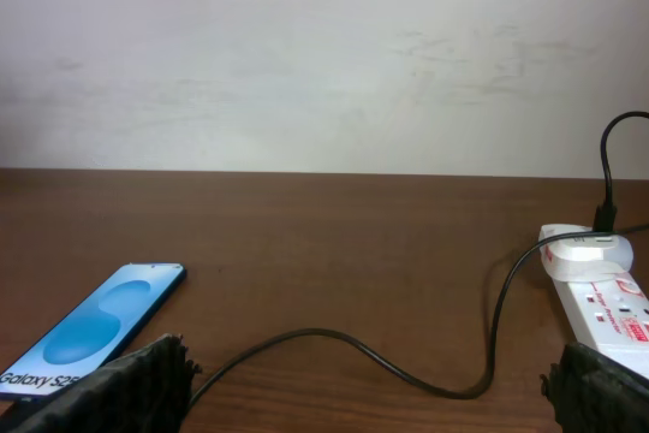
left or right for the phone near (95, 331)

left

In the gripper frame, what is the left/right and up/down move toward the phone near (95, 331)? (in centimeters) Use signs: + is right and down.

(-24, 15)

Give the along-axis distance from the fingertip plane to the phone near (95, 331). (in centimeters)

18

